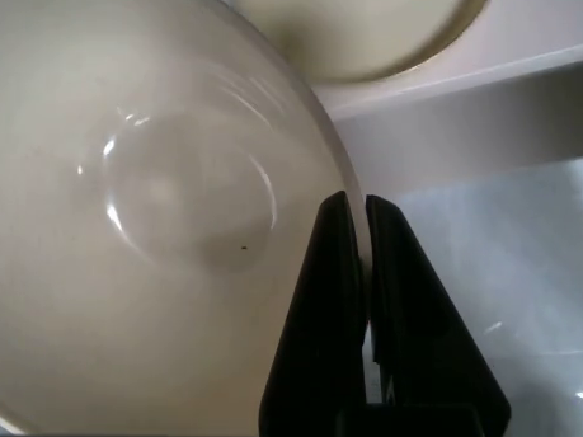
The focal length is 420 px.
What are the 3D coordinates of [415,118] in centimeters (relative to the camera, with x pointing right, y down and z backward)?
(15.8, -12.6, -51.2)

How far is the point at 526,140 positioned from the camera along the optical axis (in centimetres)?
46.4

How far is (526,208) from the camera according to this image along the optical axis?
54.7cm

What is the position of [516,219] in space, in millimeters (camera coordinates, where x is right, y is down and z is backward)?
(314, 1, -552)

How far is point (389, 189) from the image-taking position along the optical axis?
53.6 cm

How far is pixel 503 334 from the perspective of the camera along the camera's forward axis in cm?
55.4

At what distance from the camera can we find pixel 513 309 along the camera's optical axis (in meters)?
0.549

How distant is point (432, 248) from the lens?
0.593 meters

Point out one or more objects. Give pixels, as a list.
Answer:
- cream bowl (114,220)

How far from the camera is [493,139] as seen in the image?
0.479 meters

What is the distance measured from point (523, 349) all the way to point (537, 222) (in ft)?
0.580

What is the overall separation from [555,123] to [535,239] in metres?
0.169

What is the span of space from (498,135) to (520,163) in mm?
42

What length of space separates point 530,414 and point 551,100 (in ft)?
1.370

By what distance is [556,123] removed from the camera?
44.8 cm
